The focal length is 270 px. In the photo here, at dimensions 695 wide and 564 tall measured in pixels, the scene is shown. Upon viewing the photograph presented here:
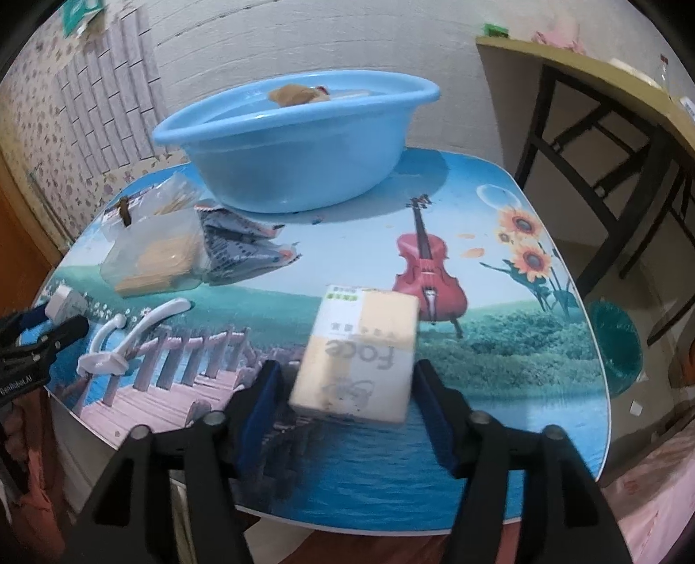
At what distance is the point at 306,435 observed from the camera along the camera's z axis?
107mm

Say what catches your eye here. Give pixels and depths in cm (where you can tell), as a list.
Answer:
- desk (593, 79)
- blue basin (297, 172): 16.5 cm

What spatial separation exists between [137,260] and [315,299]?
0.16 metres

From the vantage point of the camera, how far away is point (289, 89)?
135mm

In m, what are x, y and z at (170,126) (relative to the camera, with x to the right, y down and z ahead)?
(-0.157, -0.142, 0.175)

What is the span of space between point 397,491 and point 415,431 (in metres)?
0.03

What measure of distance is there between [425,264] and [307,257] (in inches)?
3.10

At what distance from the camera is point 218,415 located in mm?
72

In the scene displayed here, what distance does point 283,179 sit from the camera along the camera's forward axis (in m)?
0.17

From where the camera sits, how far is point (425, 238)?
0.619 ft

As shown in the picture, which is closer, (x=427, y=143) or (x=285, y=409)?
(x=285, y=409)

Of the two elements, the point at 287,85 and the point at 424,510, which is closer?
the point at 424,510

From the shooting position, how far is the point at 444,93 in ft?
1.84

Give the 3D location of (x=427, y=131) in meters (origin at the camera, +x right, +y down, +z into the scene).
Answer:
(0.223, -0.426, 0.659)

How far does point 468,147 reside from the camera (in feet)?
2.21

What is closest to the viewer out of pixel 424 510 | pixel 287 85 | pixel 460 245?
pixel 424 510

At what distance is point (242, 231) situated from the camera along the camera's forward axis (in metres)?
0.16

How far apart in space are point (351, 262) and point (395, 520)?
14.9 cm
